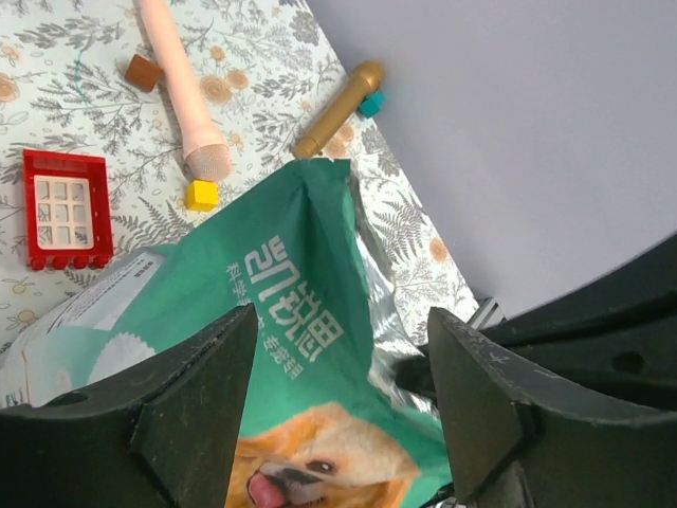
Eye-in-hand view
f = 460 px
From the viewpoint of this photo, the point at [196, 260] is 20.1 centimetres away.
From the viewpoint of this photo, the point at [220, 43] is 59.1 centimetres away.
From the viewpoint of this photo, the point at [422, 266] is 70.8 centimetres away.
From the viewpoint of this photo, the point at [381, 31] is 69.9 centimetres away.
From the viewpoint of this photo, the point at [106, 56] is 49.3 centimetres away.
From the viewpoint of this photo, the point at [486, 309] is 77.4 centimetres away.
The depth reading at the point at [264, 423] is 19.2 centimetres.
